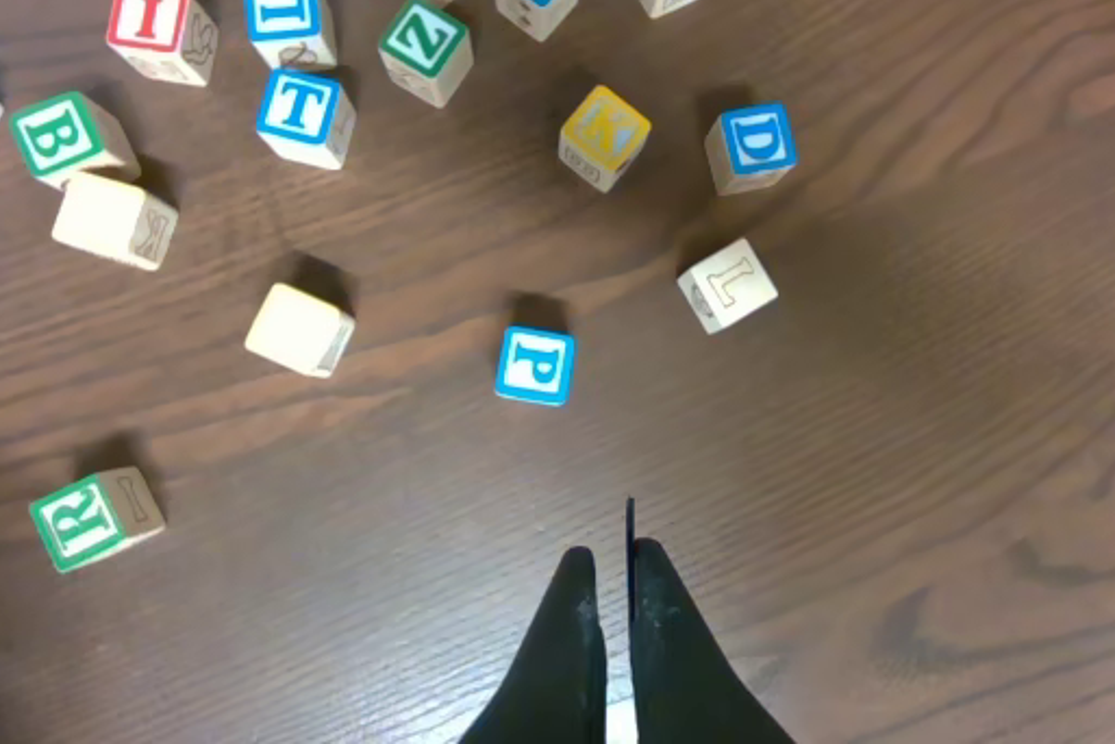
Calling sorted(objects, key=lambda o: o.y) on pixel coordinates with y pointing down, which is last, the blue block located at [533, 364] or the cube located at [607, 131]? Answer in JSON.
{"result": "the blue block"}

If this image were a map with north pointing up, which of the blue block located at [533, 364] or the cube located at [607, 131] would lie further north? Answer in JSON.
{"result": "the cube"}

